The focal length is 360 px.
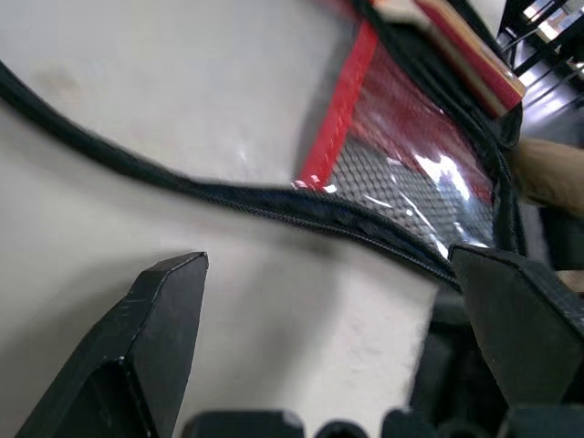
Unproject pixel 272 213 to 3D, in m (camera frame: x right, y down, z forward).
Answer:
(-0.007, -0.002, 0.123)

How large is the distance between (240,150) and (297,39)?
0.248 feet

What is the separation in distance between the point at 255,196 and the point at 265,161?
18 mm

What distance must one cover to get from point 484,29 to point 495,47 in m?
0.015

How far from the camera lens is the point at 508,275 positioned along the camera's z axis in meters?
0.076

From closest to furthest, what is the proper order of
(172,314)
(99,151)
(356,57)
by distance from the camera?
(172,314), (99,151), (356,57)

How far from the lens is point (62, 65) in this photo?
0.351 ft

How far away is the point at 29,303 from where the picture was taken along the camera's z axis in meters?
0.085

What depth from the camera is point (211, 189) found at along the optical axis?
0.377 feet

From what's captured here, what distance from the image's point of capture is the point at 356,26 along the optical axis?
20.3cm

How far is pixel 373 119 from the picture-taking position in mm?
172

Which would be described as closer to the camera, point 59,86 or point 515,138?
point 59,86

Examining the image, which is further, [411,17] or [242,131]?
[411,17]

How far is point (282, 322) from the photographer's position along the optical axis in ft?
0.379

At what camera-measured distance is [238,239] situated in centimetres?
11.7

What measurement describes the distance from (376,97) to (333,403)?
14.1 centimetres

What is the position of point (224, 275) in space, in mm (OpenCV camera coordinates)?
(-21, 17, 111)

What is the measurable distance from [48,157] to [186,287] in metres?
0.055

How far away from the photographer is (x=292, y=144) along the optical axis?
0.464 ft

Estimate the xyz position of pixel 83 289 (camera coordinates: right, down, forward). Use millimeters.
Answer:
(-54, 18, 91)

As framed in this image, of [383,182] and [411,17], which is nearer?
[383,182]

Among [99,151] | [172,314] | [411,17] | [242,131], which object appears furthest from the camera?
[411,17]

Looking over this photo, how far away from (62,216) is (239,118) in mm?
68
